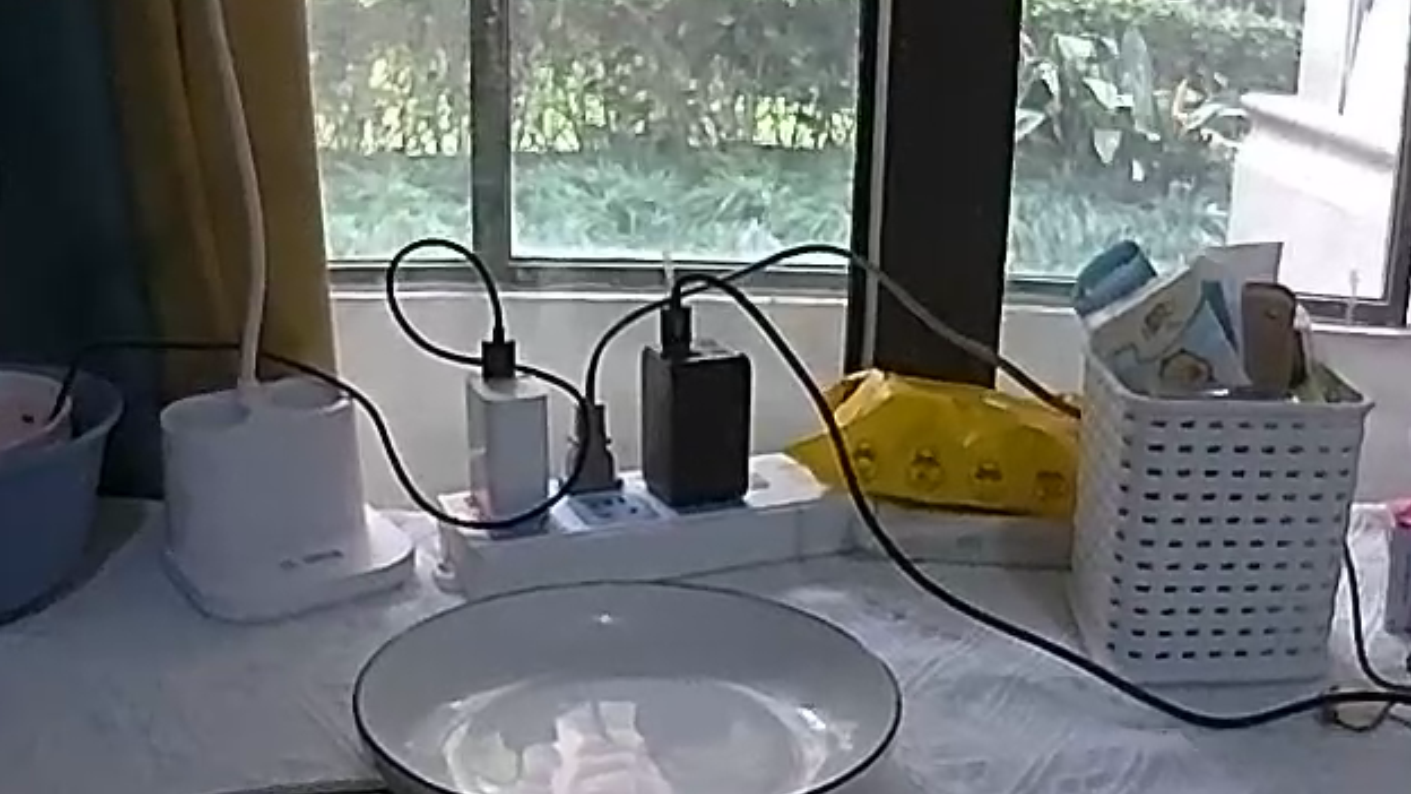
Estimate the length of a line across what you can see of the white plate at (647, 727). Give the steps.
Real size ≈ 17.3 cm
Edge pixels: (358, 728), (896, 728)
Size in the image = 896 − 358 = 538 px
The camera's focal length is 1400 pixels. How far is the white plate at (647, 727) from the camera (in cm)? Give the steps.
Depth = focal length × real size ÷ size in the image = 1400 × 17.3 ÷ 538 = 45.0 cm
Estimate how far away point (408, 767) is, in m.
0.393
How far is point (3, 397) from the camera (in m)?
0.583
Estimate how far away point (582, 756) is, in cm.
46.0
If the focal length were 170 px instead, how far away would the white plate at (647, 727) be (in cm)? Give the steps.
Depth = focal length × real size ÷ size in the image = 170 × 17.3 ÷ 538 = 5.5 cm
